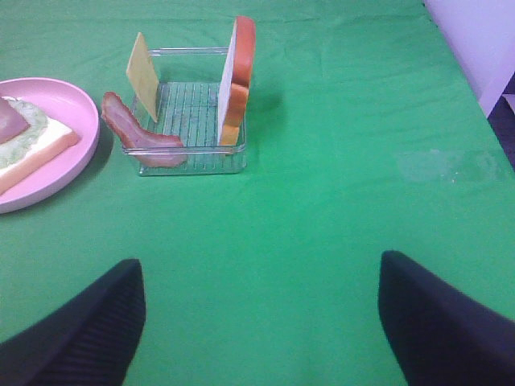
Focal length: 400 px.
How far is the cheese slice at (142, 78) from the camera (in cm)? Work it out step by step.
Physical size: about 9.1 cm
Edge pixels: (132, 47), (157, 119)
Apparent size = sqrt((157 - 132)^2 + (119 - 47)^2) = 76 px
Distance from the camera = focal length * physical size / apparent size = 400 * 9.1 / 76 = 47.9 cm
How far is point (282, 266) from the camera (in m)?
0.39
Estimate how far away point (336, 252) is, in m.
0.40
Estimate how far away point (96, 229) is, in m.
0.42
